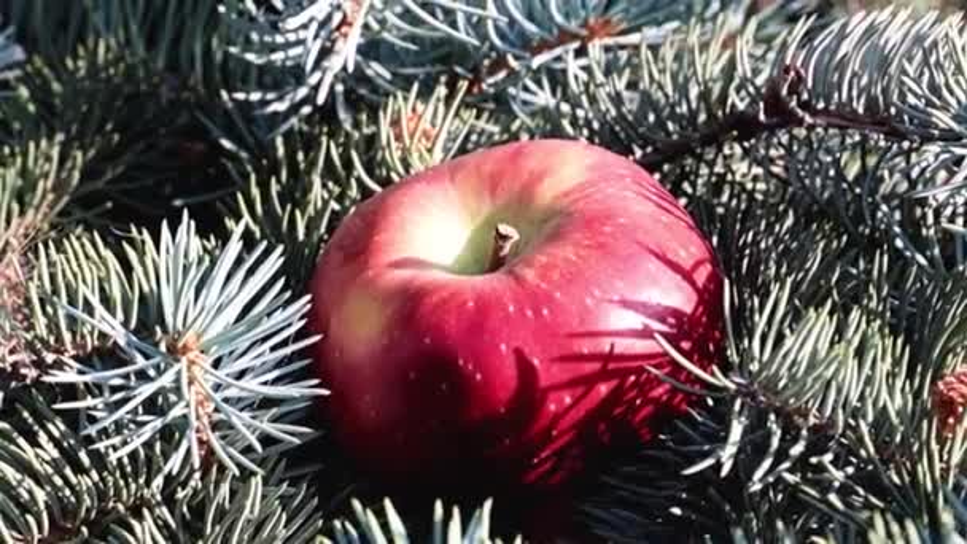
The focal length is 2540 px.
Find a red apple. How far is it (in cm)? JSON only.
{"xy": [509, 312], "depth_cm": 47.1}
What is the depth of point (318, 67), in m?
0.552
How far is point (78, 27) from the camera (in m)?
0.612
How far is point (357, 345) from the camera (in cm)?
48.1
